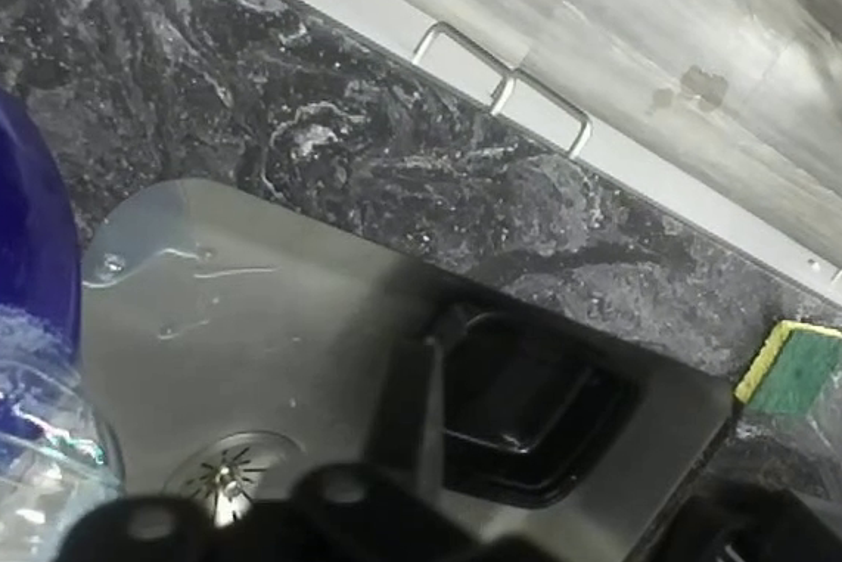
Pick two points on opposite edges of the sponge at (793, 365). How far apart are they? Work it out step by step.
Actual span ≈ 8.0 cm
Edges: (765, 412), (818, 326)
Span in the image = sqrt((818 - 765)^2 + (412 - 326)^2) = 101 px
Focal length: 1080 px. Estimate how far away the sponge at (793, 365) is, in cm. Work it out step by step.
Distance from the camera = focal length * actual span / span in the image = 1080 * 8.0 / 101 = 85.5 cm
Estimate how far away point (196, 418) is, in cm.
75.4
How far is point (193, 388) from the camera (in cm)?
73.9
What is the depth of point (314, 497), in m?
0.11
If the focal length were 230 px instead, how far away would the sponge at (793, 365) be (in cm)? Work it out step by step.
Distance from the camera = focal length * actual span / span in the image = 230 * 8.0 / 101 = 18.2 cm
